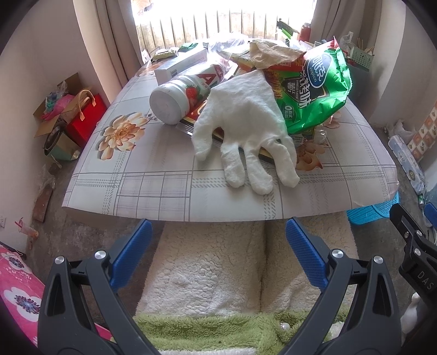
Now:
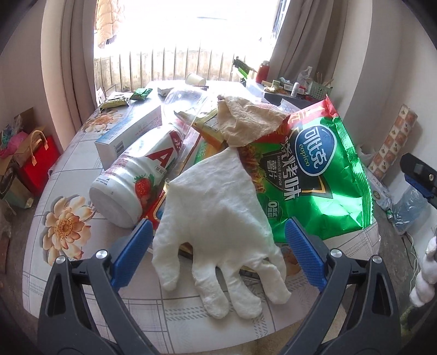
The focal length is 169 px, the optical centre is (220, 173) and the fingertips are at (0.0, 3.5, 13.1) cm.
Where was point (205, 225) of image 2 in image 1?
[234, 113]
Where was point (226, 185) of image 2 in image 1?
[251, 89]
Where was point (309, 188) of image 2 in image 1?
[316, 96]
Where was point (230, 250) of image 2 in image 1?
[251, 134]
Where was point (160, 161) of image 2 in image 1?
[205, 80]
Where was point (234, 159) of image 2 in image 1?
[259, 76]
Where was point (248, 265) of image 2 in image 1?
[264, 146]
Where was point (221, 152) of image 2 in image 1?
[250, 72]
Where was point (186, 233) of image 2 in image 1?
[219, 119]
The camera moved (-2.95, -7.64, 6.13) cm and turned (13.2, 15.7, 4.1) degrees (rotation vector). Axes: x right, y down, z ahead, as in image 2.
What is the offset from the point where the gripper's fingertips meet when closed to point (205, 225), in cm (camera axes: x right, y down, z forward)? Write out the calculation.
Match in image 1: (234, 113)
Lens distortion: too large to triangulate
Estimated depth ≈ 15.6 cm
Right of the camera = (x - centre x) × depth / focal length = (205 - 220) × 15.6 / 169 = -1.4 cm
Down from the camera = (y - centre y) × depth / focal length = (225 - 173) × 15.6 / 169 = 4.8 cm
From the fingertips = (right, down, depth) - fingertips = (-1.4, 4.8, 15.6) - (0.0, 3.5, 13.1) = (-1.4, 1.3, 2.5) cm
Between the fingers? no
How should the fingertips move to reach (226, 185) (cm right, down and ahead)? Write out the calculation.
Match in image 1: (251, 89)
Lens distortion: too large to triangulate
Estimated depth ≈ 16.9 cm
Right of the camera = (x - centre x) × depth / focal length = (226 - 220) × 16.9 / 169 = 0.6 cm
Down from the camera = (y - centre y) × depth / focal length = (185 - 173) × 16.9 / 169 = 1.2 cm
From the fingertips = (right, down, depth) - fingertips = (0.6, 1.2, 16.9) - (0.0, 3.5, 13.1) = (0.6, -2.3, 3.8) cm
Between the fingers? no
